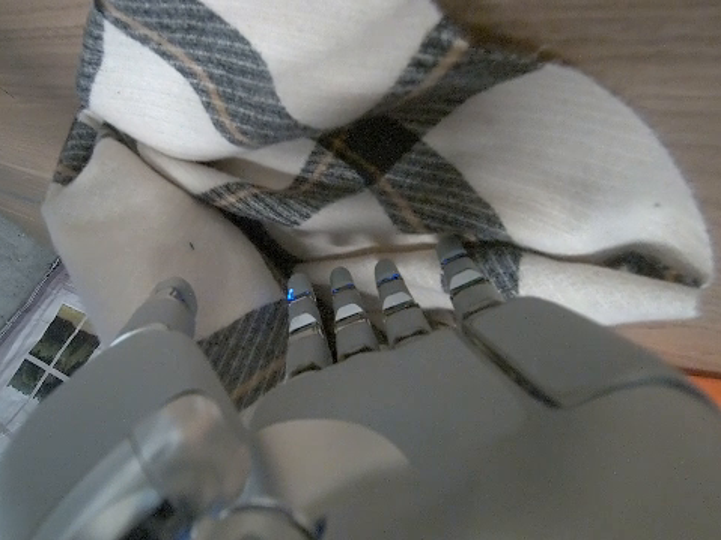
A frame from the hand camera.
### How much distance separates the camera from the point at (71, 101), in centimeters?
About 23.6 cm.

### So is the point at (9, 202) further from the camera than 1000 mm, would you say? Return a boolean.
False

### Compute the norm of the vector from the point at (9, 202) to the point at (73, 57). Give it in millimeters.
About 617 mm.

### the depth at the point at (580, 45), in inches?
About 4.8 in.

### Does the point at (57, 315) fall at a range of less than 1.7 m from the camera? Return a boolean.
True

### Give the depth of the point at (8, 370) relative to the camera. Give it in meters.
About 0.639 m.

